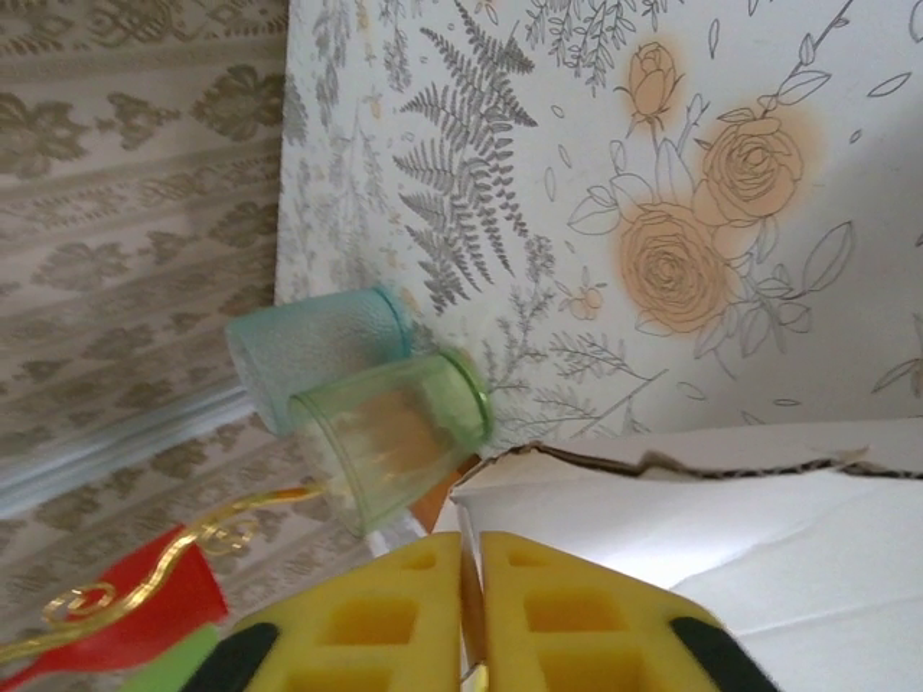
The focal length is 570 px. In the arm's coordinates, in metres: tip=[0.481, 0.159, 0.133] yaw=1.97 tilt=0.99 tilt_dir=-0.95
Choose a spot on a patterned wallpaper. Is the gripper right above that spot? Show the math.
Patterned wallpaper: pixel (142, 107)
Spot straight below the gripper: (838, 331)
Gap right in the image ~ -0.388 m
Gap up in the image ~ 0.002 m
Image right, in the arm's axes = (cos(yaw), sin(yaw)) = (cos(1.97), sin(1.97)) = (-0.389, 0.921)
Image up, in the arm's axes = (-sin(yaw), cos(yaw)) = (-0.921, -0.389)
Move = gap right * image right + gap up * image up = -0.388 * (-0.389, 0.921) + 0.002 * (-0.921, -0.389) = (0.149, -0.358) m
Target = tip + move = (0.481, 0.159) + (0.149, -0.358) = (0.630, -0.199) m
Length of the move = sqrt(0.149**2 + (-0.358)**2) = 0.388 m
Lined up (within 0.02 m)? 0.388 >= 0.02, so no
